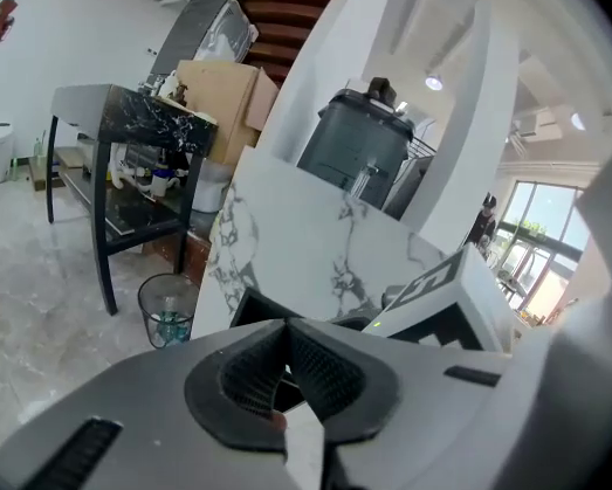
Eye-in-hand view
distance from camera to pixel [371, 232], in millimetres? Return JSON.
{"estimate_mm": 237}
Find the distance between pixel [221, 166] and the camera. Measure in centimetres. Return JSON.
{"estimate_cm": 95.6}
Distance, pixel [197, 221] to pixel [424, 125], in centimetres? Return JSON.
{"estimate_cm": 652.7}
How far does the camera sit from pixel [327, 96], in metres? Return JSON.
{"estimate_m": 1.182}
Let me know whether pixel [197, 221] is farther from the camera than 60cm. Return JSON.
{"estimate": true}
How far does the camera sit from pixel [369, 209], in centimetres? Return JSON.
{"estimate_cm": 22.8}
